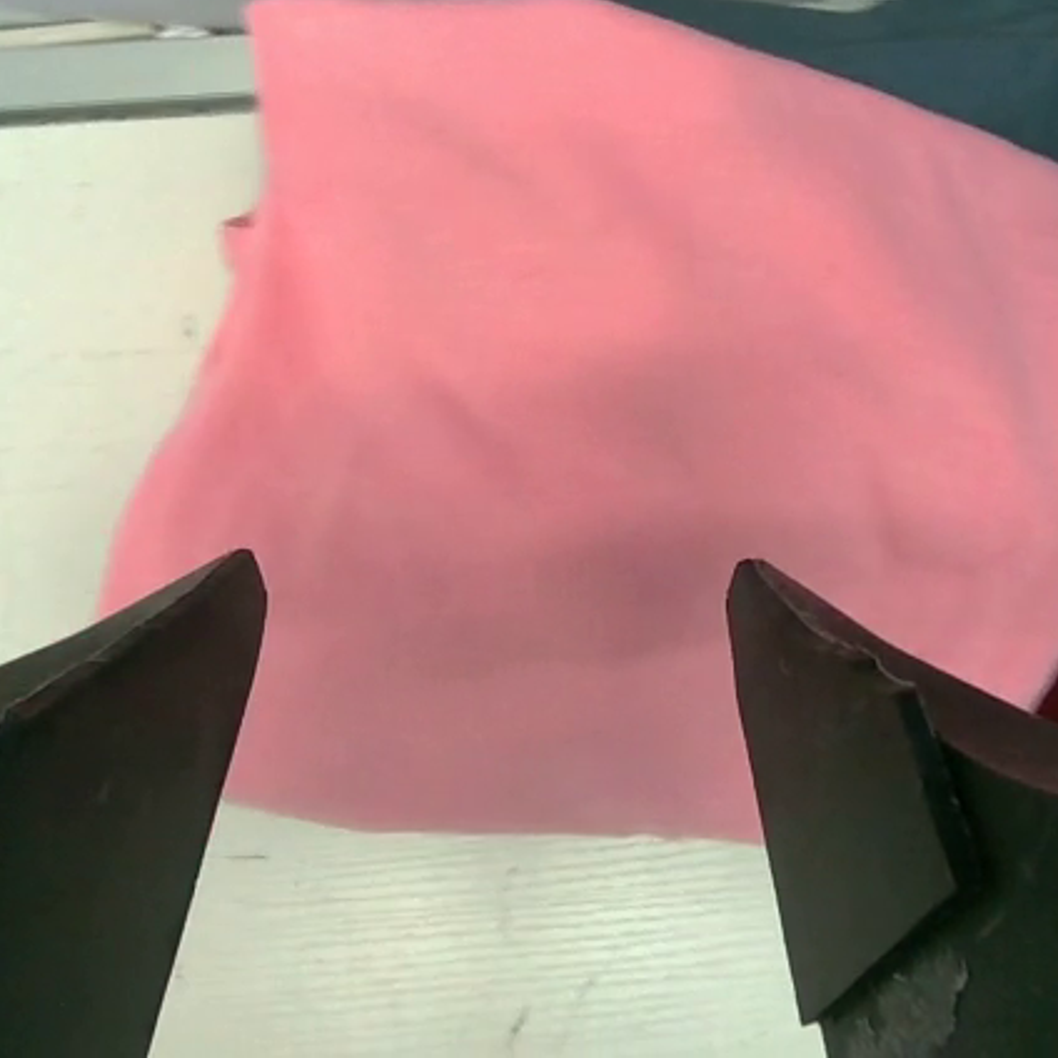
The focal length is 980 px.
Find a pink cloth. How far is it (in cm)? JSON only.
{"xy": [620, 303], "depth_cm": 22.2}
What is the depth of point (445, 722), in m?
0.237
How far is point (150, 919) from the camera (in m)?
0.108
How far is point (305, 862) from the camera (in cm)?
30.1
